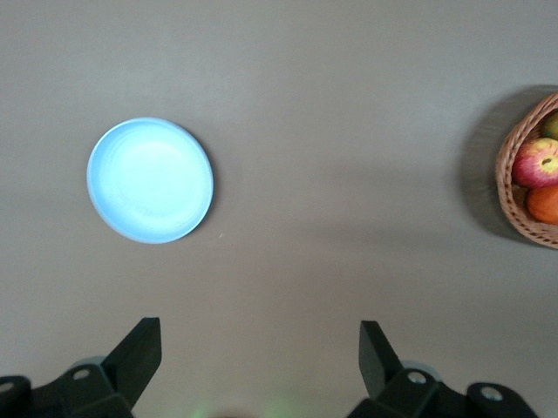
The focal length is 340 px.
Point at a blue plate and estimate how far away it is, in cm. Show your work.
Position in the image: (150, 176)
Endpoints: (150, 117), (150, 243)
Size in the image = 243 − 117 = 126 px
True size ≈ 20.2 cm
Depth = focal length × true size / size in the image = 340 × 20.2 / 126 = 54.5 cm
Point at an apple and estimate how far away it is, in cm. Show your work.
Position in the image: (535, 163)
Endpoints: (534, 138), (534, 187)
Size in the image = 187 − 138 = 49 px
True size ≈ 7.0 cm
Depth = focal length × true size / size in the image = 340 × 7.0 / 49 = 48.6 cm
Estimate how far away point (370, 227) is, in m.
0.575
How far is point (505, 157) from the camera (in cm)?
47.8
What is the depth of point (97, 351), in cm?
64.5
